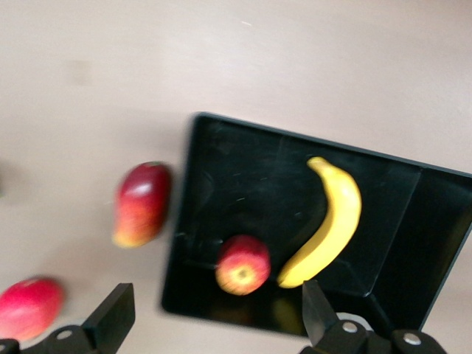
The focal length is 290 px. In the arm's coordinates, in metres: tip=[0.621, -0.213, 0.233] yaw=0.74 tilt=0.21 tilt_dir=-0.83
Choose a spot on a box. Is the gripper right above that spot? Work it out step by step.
Box: at (243, 184)
Going straight down, the gripper lands at: (230, 174)
Offset right in the picture ≈ 0.018 m
Offset up in the picture ≈ -0.015 m
Picture right, in the arm's axes = (cos(yaw), sin(yaw)) = (cos(0.74), sin(0.74)) = (0.738, 0.674)
Picture up, in the arm's axes = (-sin(yaw), cos(yaw)) = (-0.674, 0.738)
Move = offset right × picture right + offset up × picture up = 0.018 × (0.738, 0.674) + (-0.015) × (-0.674, 0.738) = (0.023, 0.001) m
New position = tip + move = (0.621, -0.213) + (0.023, 0.001) = (0.644, -0.212) m
Distance to move = √(0.023² + 0.001²) = 0.023 m
Lined up (within 0.02 m)? 0.023 ≥ 0.02, so no
